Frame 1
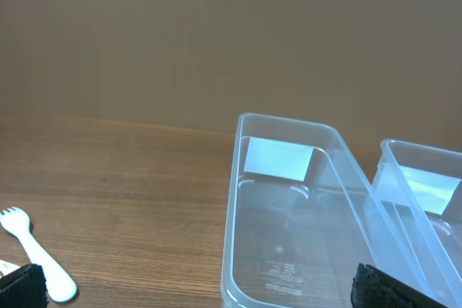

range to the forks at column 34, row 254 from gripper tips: 27.4 centimeters
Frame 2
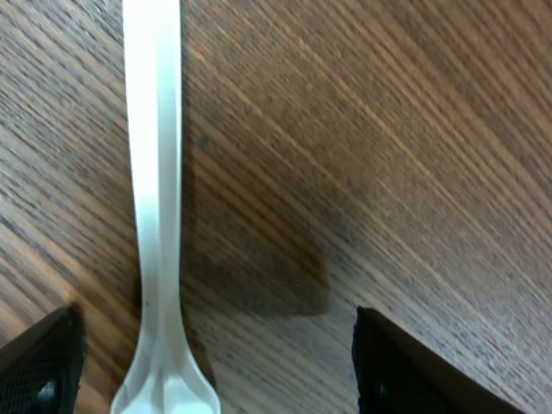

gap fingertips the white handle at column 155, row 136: 4.4 centimeters
